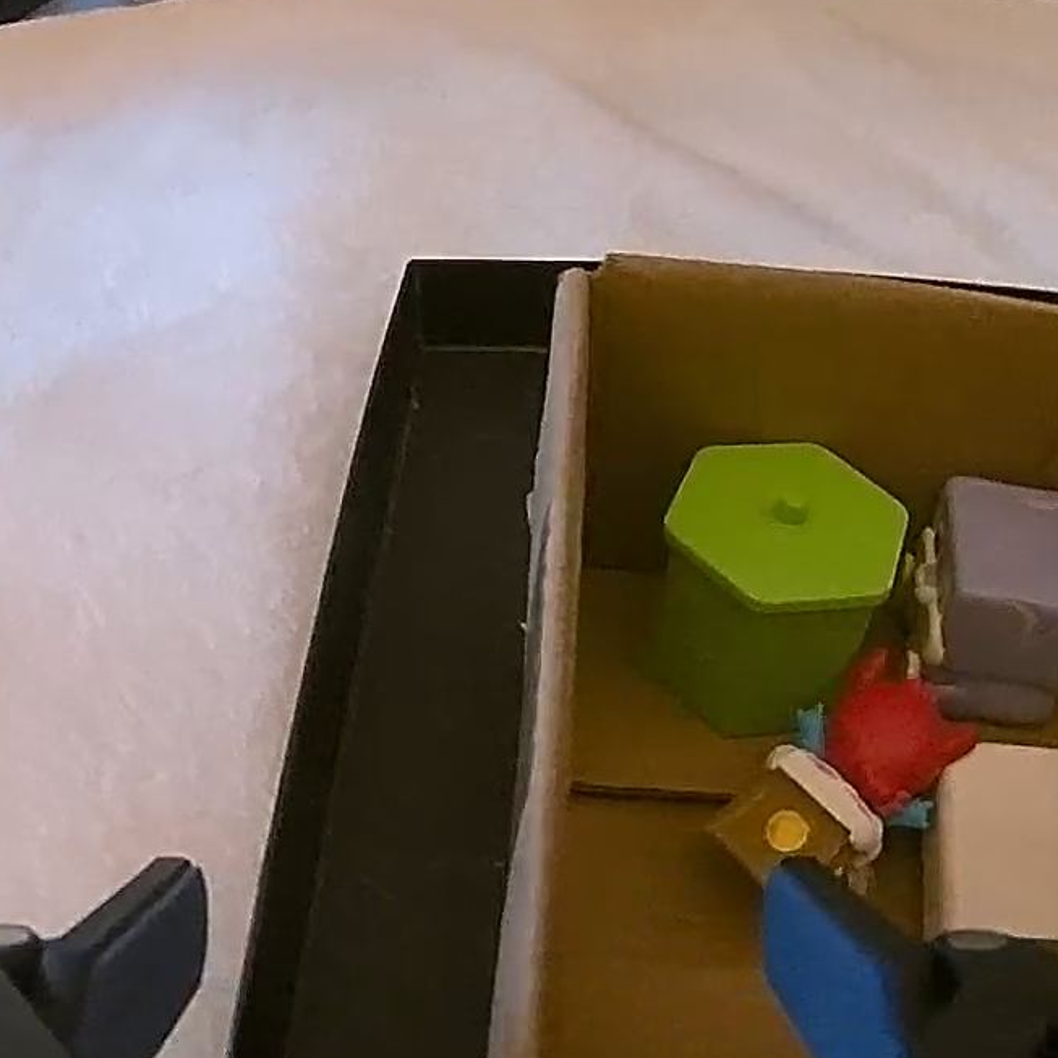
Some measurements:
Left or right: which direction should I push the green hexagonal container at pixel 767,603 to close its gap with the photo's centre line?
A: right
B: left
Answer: B
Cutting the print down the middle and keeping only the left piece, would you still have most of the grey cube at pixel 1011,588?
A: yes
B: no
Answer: B
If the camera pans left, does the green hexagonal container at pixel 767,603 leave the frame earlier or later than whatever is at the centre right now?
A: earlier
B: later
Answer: A
